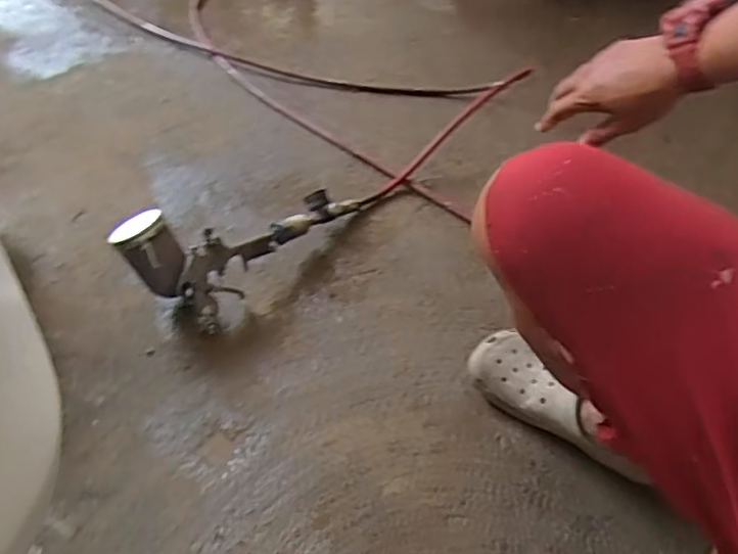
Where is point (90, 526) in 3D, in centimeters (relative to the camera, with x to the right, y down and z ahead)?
(-32.2, 28.9, 70.8)

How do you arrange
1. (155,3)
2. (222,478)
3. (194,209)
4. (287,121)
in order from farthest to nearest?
(155,3) → (287,121) → (194,209) → (222,478)

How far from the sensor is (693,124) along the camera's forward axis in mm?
1347

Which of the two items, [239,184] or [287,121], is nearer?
[239,184]

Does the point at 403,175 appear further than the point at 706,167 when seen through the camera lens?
No

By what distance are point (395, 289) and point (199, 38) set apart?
0.85 metres

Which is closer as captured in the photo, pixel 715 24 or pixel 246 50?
pixel 715 24

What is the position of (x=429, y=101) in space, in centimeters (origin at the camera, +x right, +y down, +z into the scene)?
(13.5, -38.9, 136.1)

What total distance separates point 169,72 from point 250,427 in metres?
0.89

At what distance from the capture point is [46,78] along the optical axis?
130.3 centimetres

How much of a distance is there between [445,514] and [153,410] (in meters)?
0.40

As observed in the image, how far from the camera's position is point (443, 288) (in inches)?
38.81

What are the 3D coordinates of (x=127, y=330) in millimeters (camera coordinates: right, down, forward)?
(-359, 80, 910)

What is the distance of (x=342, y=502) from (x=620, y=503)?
1.139 feet

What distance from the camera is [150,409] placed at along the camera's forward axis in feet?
2.68

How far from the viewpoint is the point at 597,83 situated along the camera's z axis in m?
0.63

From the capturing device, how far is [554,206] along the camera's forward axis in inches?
16.14

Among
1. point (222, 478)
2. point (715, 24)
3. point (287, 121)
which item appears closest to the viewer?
point (715, 24)

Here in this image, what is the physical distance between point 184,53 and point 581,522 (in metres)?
1.24

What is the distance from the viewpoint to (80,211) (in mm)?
1043

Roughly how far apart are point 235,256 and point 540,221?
0.61 m

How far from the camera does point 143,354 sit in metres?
0.87

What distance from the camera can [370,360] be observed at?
2.924ft
